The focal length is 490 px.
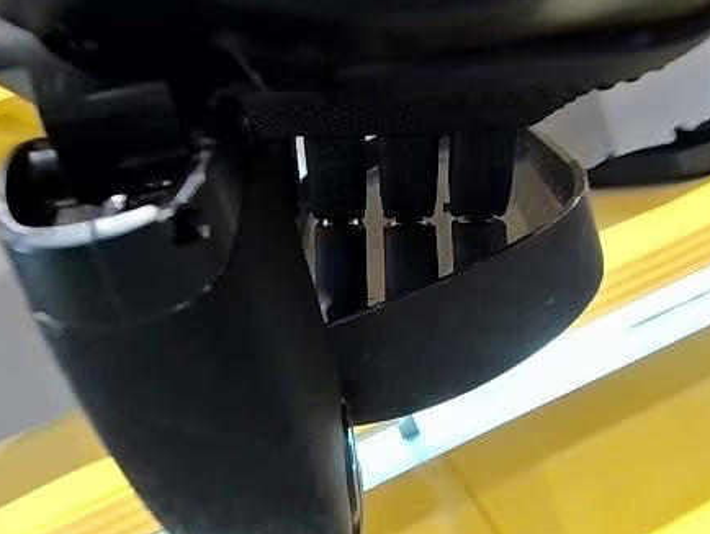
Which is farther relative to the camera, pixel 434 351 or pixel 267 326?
pixel 434 351

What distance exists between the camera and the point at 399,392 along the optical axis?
10.2 cm

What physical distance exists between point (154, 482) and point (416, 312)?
54 mm

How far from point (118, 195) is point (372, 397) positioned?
62 millimetres

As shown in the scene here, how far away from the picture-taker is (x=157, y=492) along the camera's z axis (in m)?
0.074

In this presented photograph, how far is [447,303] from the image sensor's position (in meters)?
0.102

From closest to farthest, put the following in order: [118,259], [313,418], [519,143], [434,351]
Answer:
[118,259] → [313,418] → [434,351] → [519,143]

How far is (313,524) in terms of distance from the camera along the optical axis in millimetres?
84

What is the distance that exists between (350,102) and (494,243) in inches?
3.17

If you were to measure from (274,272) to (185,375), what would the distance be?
17 millimetres

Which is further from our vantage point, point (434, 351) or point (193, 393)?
point (434, 351)

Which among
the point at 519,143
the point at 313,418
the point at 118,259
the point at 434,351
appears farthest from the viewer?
the point at 519,143

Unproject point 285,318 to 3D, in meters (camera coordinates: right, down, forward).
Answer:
(-0.010, 0.007, 0.068)

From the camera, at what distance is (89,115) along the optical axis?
6.0cm

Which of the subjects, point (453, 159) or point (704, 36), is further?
point (453, 159)

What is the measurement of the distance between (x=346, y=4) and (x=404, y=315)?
0.062m

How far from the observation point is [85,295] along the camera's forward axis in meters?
0.055

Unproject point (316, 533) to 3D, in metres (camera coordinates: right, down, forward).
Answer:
(-0.007, 0.045, 0.085)

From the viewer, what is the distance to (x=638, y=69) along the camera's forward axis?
66 millimetres

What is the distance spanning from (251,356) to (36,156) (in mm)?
37

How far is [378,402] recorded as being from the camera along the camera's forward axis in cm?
10.1

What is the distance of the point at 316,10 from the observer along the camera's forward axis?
1.89 inches

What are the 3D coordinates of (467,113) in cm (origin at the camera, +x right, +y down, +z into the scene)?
(1.7, -2.3, 7.3)
